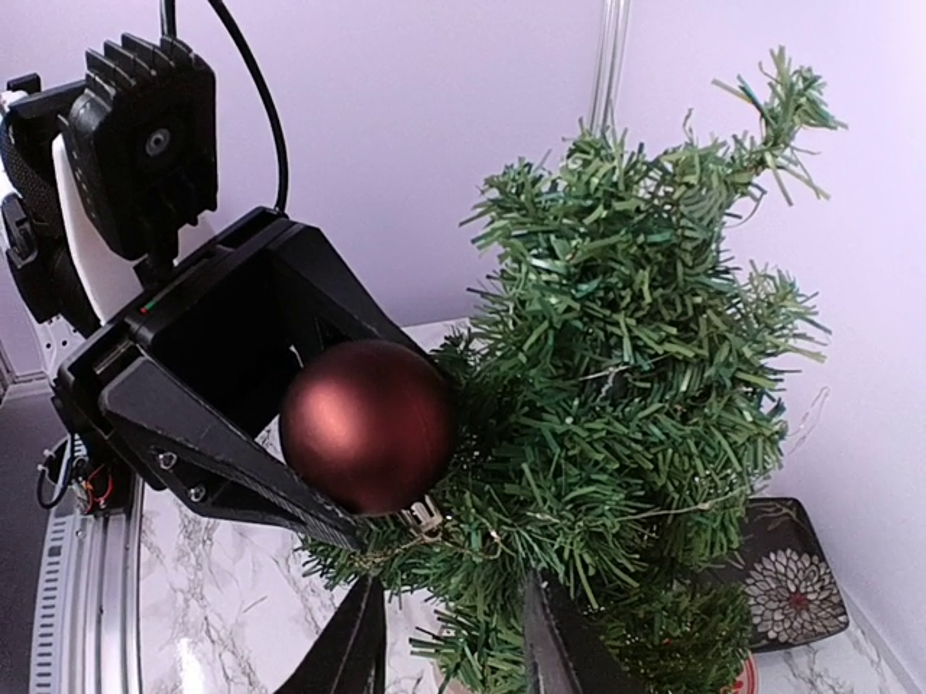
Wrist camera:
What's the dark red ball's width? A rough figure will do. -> That'd be about 44mm.
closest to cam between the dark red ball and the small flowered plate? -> The dark red ball.
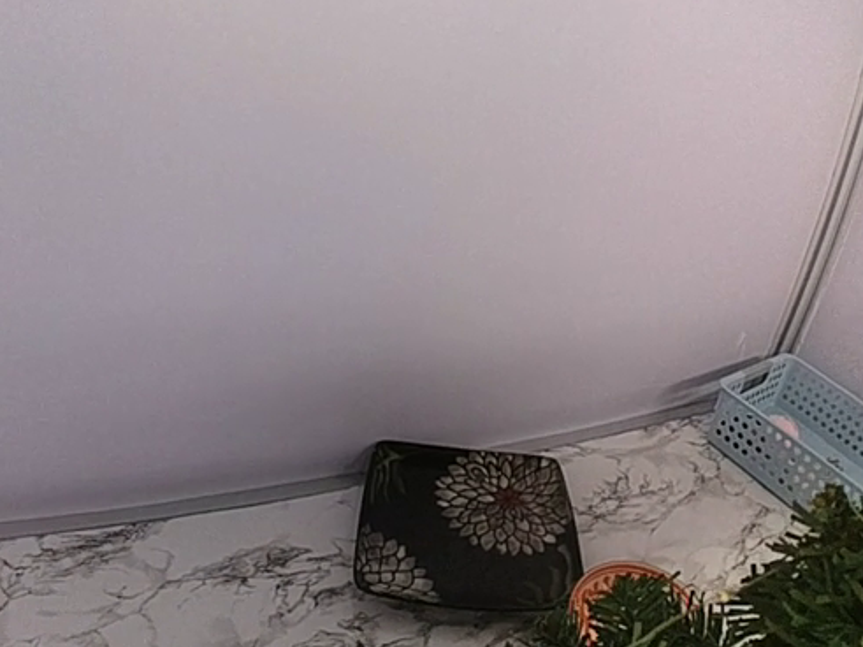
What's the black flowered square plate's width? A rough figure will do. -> That'd be about 198mm.
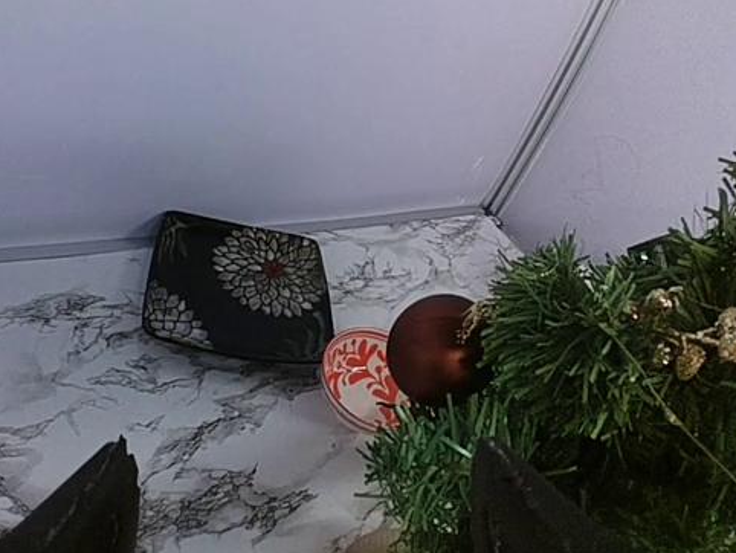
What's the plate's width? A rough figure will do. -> That'd be about 197mm.
